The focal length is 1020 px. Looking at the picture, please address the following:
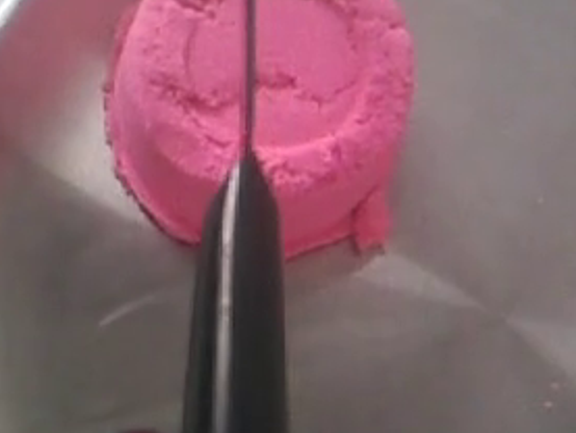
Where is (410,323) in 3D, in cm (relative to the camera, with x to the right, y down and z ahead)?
(2.9, 2.6, 24.5)

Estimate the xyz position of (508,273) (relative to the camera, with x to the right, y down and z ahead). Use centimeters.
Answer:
(5.4, 1.4, 25.2)

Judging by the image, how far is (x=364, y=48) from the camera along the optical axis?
0.23m

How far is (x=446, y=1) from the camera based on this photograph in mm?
272

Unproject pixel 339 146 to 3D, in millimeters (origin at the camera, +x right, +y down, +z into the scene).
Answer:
(11, -15, 218)

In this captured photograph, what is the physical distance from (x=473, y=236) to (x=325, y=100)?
5.8cm

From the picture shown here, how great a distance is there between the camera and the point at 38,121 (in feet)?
0.82

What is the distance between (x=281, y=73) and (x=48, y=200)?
65 mm

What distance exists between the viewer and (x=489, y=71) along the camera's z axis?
268 millimetres

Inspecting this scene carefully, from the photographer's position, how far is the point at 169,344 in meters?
0.23

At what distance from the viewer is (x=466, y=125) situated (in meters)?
0.26

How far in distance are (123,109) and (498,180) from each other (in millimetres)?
95

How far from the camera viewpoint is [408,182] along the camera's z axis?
10.11 inches

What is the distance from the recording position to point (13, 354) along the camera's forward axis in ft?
0.75

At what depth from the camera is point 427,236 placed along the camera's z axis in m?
0.25

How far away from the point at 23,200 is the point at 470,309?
110 mm

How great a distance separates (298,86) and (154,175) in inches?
1.48

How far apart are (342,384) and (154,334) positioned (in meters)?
0.04
